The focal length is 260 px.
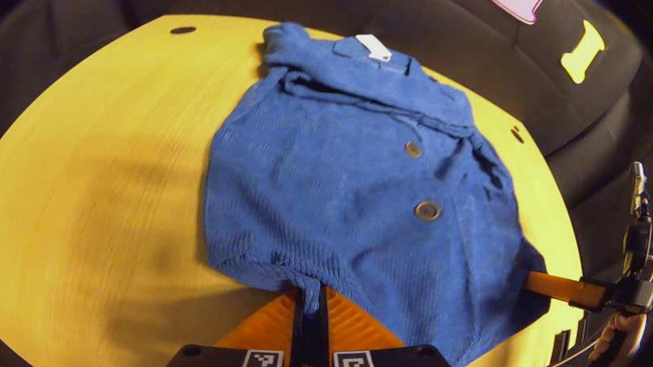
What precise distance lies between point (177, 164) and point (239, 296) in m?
0.151

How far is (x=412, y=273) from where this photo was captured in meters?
0.191

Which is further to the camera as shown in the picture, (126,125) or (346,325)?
(126,125)

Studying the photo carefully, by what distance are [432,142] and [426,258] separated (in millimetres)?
221

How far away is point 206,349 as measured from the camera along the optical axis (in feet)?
0.222

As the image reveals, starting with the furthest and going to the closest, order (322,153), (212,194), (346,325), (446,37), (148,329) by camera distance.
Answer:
(446,37) → (322,153) → (212,194) → (148,329) → (346,325)

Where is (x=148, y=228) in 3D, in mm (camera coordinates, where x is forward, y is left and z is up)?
(172, 147, -39)

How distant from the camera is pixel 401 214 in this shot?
230mm

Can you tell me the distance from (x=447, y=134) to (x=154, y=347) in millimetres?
482

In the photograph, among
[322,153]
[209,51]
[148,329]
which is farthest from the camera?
[209,51]

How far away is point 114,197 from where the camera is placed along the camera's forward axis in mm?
175

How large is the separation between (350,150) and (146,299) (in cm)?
26.1

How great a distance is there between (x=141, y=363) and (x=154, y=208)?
0.151 metres

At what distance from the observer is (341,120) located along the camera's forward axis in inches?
12.45

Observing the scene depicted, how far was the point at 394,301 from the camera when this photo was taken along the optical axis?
7.11 inches

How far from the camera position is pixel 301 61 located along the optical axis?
1.049 feet

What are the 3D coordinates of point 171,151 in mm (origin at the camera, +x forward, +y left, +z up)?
(222, 154, 40)

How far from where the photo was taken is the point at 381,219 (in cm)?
22.4

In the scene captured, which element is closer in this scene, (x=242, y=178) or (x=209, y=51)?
(x=242, y=178)

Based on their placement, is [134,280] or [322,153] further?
[322,153]

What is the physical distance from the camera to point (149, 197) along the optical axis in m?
0.187

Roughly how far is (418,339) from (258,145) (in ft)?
0.825

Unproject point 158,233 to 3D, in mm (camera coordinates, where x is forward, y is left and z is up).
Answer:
(173, 137, -44)
